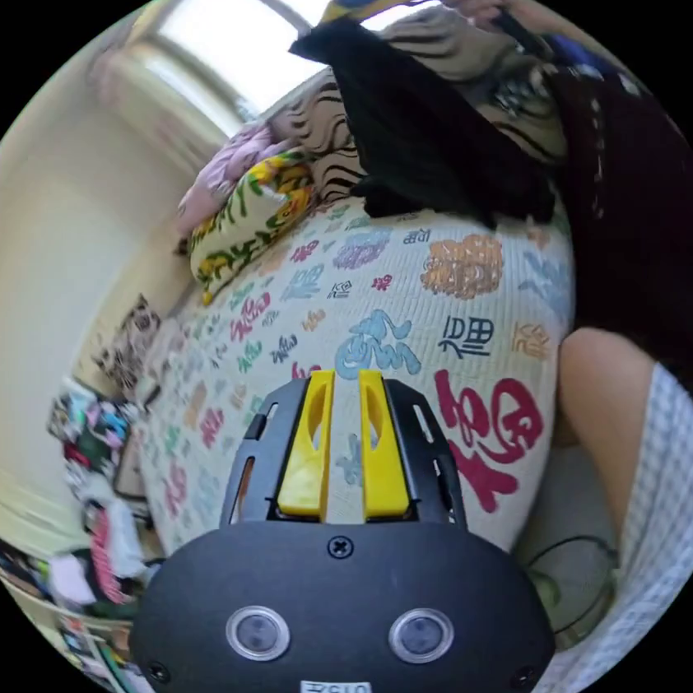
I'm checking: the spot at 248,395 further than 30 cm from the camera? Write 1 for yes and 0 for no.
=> 1
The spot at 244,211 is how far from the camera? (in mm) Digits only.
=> 981
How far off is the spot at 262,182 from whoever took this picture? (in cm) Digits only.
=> 89.2
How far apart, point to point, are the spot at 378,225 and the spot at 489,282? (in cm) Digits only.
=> 46.2
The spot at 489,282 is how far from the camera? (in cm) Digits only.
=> 41.7
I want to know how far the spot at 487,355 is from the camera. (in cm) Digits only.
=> 35.4
